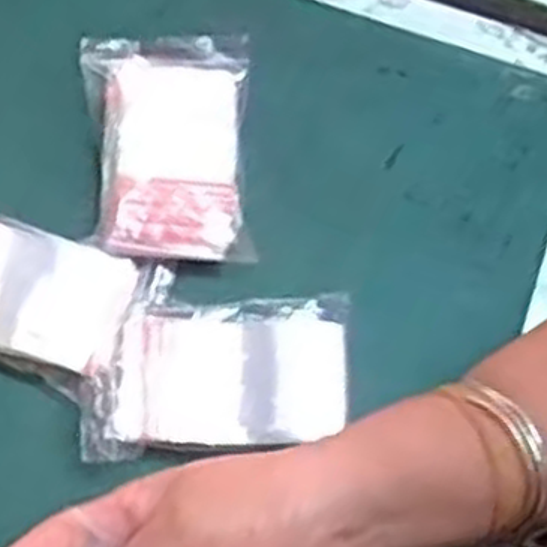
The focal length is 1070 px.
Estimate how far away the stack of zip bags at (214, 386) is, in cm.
44.2
